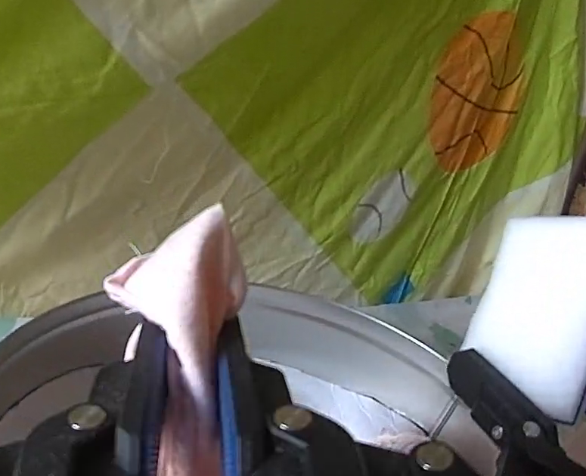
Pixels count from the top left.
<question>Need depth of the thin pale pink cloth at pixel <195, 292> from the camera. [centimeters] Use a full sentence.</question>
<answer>The z-distance from the camera to the thin pale pink cloth at pixel <195, 292> is 10.3 centimeters.</answer>
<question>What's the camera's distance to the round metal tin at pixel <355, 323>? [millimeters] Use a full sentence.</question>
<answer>The camera sees the round metal tin at pixel <355, 323> at a depth of 300 millimeters.</answer>
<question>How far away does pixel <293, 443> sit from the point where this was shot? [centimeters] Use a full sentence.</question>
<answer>In this image, the depth of pixel <293, 443> is roughly 7.6 centimeters.</answer>
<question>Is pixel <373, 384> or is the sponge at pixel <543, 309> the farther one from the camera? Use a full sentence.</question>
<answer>Out of pixel <373, 384> and the sponge at pixel <543, 309>, the one further from the camera is pixel <373, 384>.</answer>
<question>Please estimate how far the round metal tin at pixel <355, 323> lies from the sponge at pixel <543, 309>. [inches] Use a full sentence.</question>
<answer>Between the round metal tin at pixel <355, 323> and the sponge at pixel <543, 309>, the distance is 6.0 inches.</answer>
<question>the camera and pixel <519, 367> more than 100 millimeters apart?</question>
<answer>Yes.</answer>
